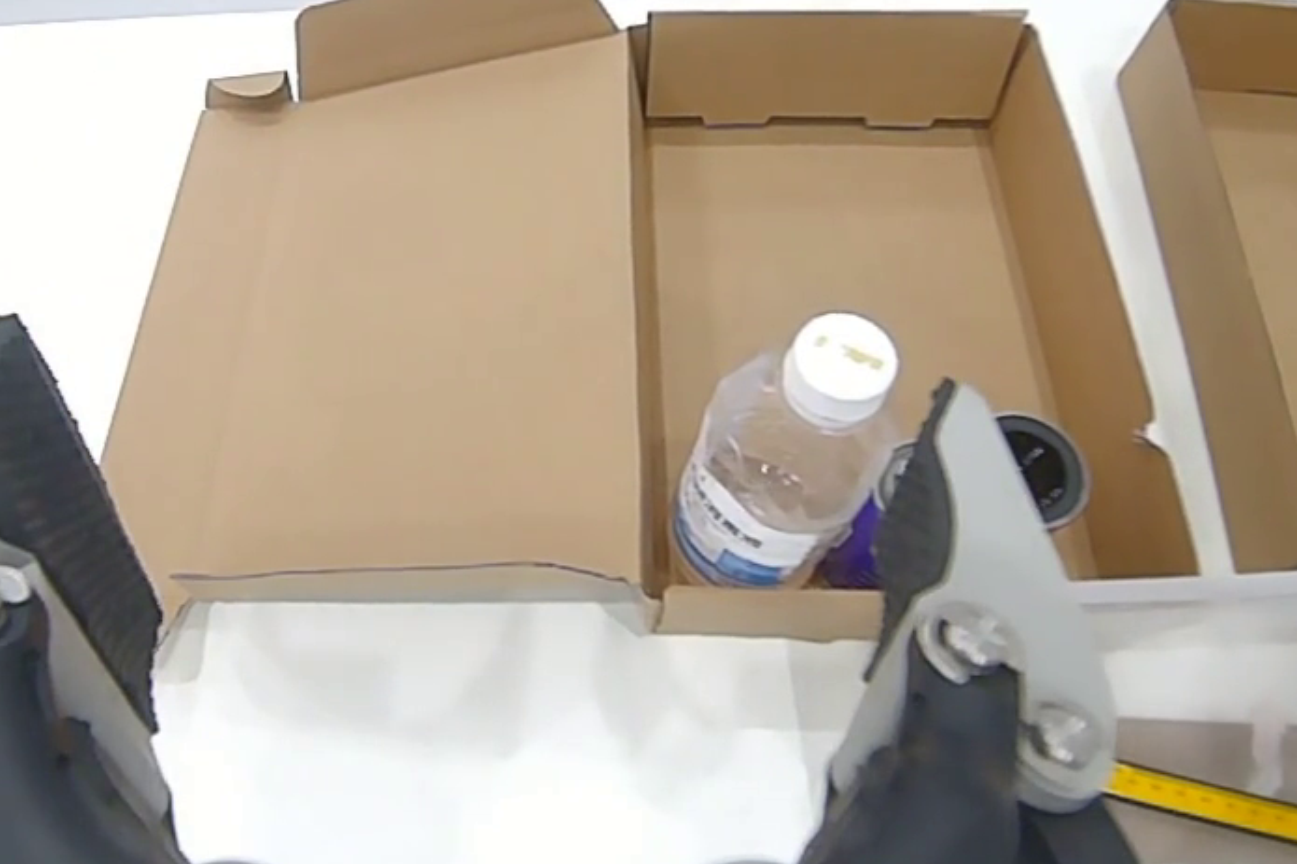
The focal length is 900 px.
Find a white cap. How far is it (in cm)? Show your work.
Location: (844, 364)
Edges: (813, 422), (865, 317)
Span in pixels = √((865 − 813)² + (422 − 317)²) = 117 px
True span ≈ 3.5 cm
Depth = focal length × true span ÷ span in pixels = 900 × 3.5 ÷ 117 = 26.9 cm
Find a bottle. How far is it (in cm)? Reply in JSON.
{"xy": [794, 439], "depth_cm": 28.4}
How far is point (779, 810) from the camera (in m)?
0.368
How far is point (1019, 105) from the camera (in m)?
0.485
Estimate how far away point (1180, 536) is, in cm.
34.8
